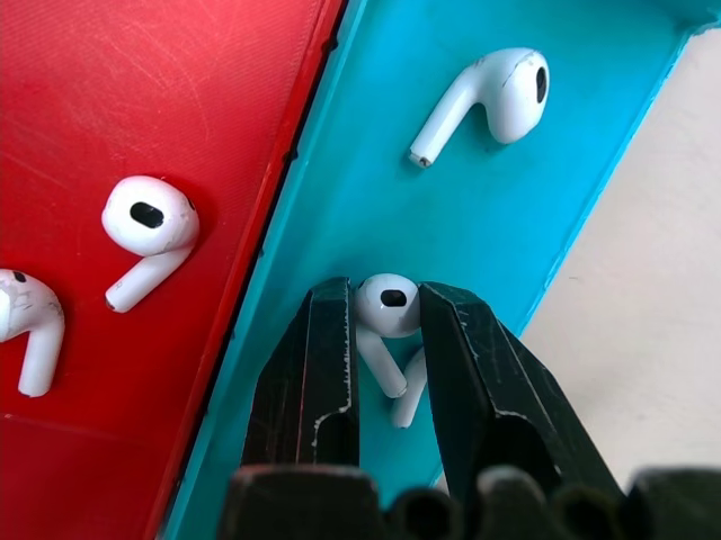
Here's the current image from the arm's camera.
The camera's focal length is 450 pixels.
The red tray at (170, 101) is at a depth of 3.7 in.
From the lens, pixel (596, 270) is about 5.1 in away.
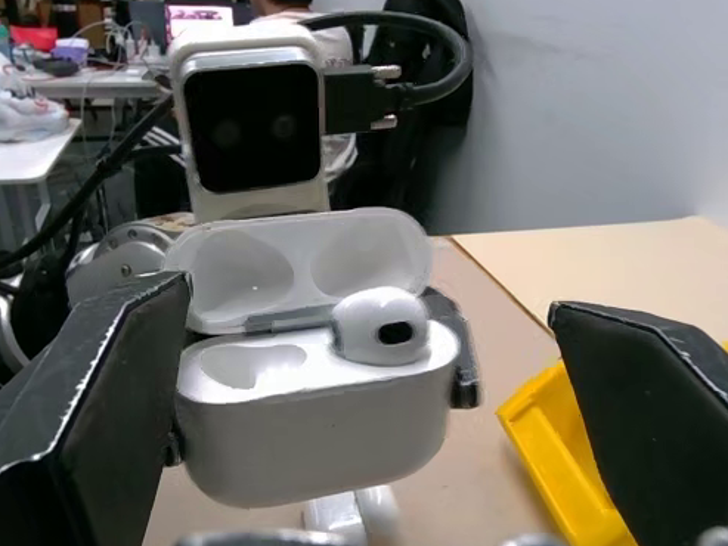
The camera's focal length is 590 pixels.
The white case at (313, 363) is at a depth of 4.4 in.
From the lens, pixel (532, 292) is about 24.3 in away.
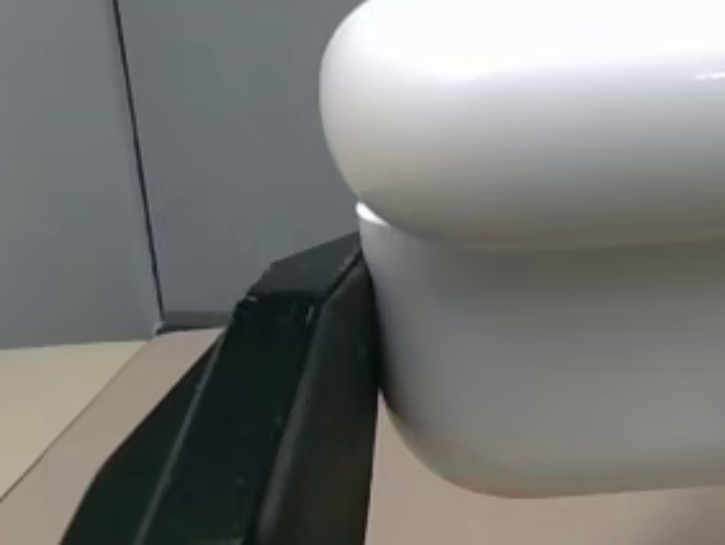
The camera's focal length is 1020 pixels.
The white case at (656, 235) is at a depth of 3.0 in.
From the lens, pixel (677, 11) is about 2.8 in away.
